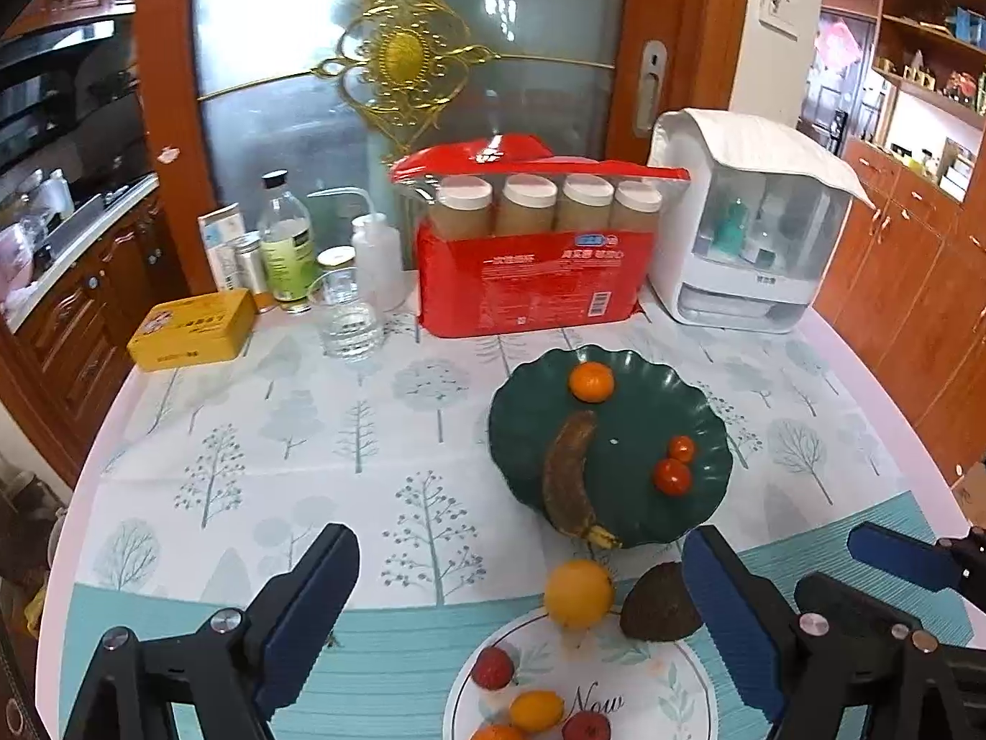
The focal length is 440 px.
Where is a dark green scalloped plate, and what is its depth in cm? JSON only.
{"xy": [651, 405], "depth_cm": 46.4}
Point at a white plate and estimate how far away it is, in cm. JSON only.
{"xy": [655, 691], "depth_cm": 27.4}
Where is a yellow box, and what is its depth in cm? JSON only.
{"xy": [195, 330], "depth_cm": 45.6}
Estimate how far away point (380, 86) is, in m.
0.458
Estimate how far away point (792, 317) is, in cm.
57.8
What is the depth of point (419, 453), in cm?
41.3
